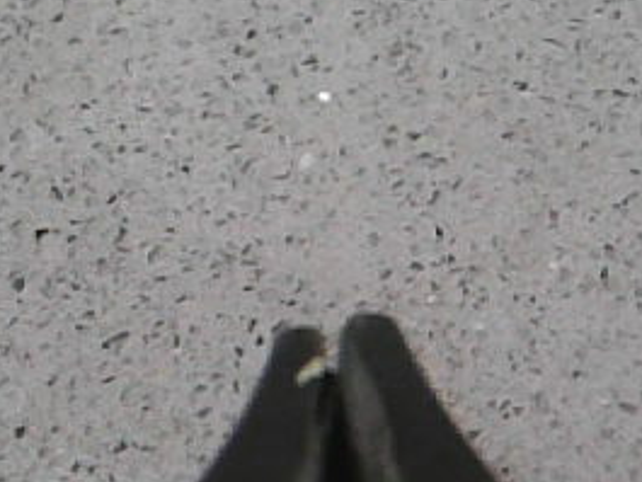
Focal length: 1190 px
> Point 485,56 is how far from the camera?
10in
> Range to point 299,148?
10in
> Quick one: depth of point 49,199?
10in
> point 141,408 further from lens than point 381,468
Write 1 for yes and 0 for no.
1
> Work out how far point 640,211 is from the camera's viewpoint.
9in
